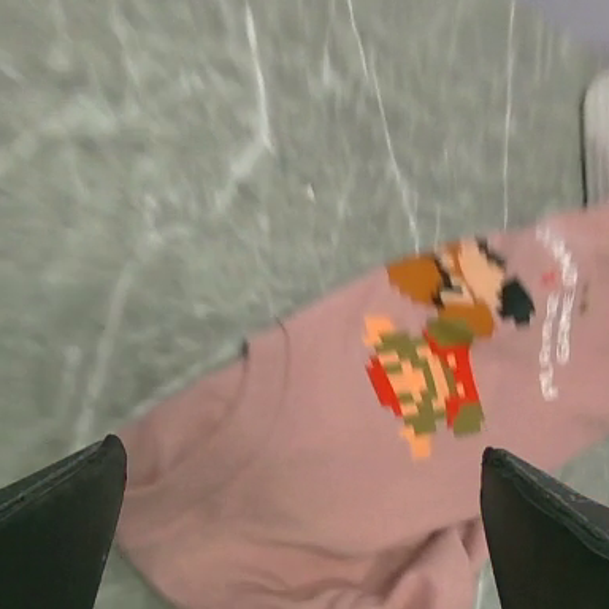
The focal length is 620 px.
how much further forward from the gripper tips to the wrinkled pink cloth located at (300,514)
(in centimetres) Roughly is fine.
About 7 centimetres.
